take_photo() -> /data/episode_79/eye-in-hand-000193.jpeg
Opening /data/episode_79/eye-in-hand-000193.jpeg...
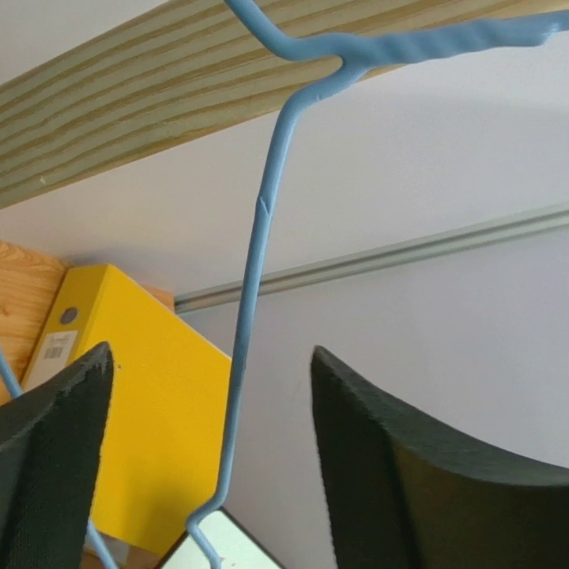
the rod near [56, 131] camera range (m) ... 0.211
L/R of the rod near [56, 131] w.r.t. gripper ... left
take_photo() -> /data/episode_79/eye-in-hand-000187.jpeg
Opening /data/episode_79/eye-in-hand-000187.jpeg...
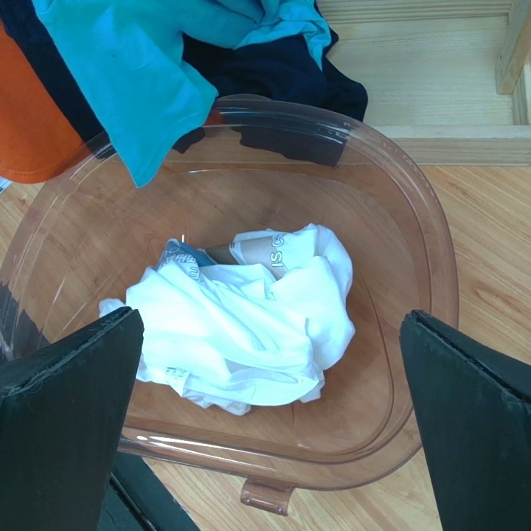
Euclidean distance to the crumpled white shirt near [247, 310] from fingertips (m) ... 0.271
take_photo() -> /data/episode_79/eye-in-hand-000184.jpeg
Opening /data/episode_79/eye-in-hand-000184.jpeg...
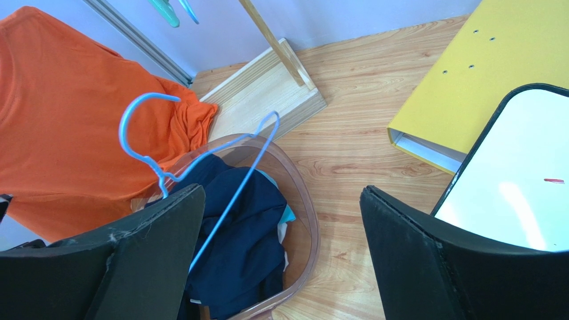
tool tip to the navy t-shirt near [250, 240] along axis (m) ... 0.103
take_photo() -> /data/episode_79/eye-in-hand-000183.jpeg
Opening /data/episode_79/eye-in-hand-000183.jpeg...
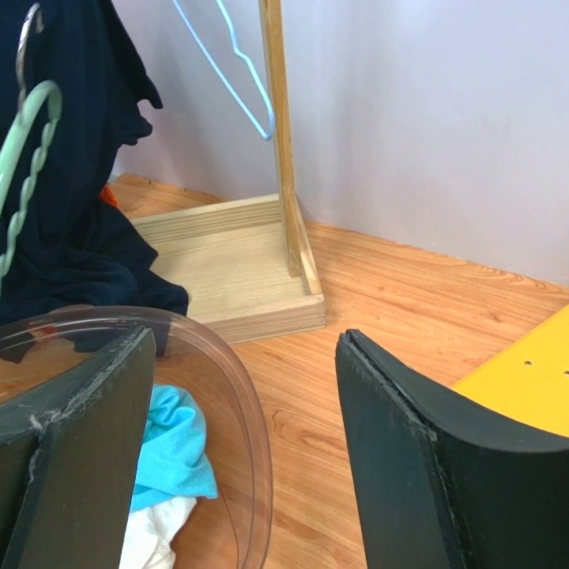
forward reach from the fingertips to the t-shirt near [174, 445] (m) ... 0.112
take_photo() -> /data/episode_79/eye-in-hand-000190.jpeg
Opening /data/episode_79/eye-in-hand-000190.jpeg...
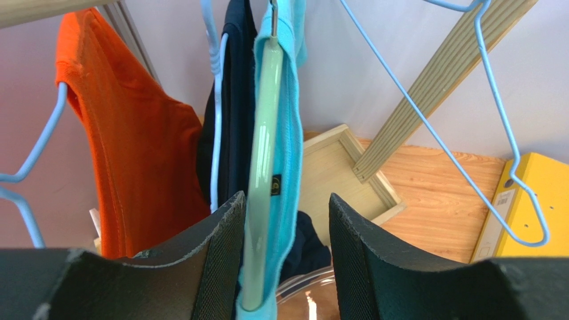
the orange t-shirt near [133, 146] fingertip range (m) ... 0.235
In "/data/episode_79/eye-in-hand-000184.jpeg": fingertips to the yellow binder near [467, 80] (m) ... 0.398
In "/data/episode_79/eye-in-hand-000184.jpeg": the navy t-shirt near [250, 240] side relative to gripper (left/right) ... left
